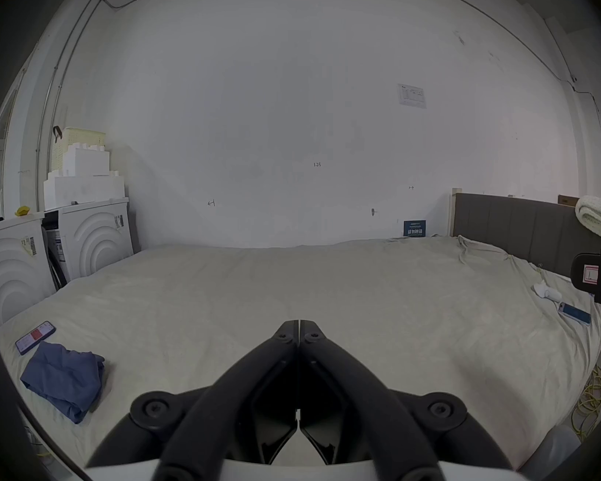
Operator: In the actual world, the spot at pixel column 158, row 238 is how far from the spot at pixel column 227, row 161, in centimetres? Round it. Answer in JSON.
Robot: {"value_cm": 71}
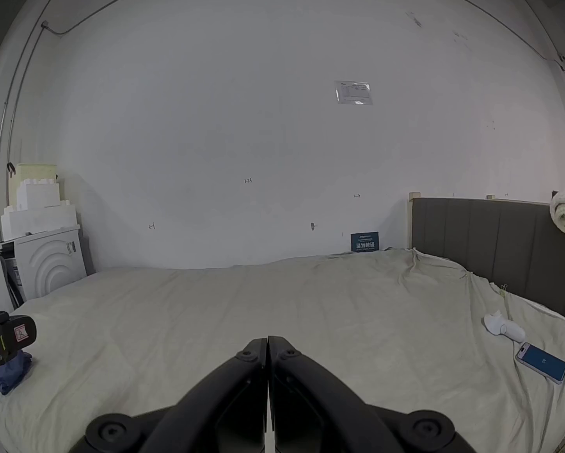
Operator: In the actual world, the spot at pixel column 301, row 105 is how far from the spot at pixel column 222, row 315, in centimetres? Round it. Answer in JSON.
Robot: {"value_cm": 115}
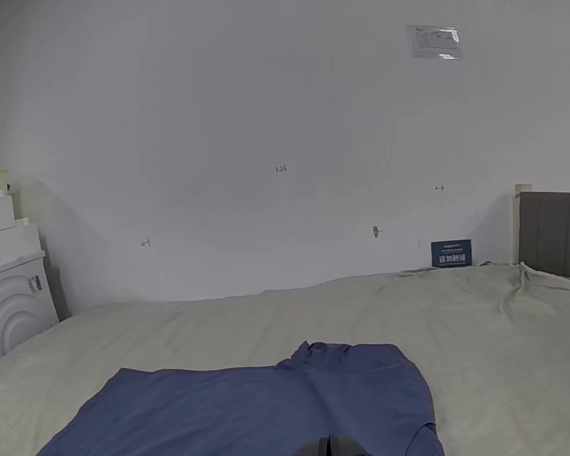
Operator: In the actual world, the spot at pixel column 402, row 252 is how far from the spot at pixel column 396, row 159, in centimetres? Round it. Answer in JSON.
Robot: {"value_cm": 37}
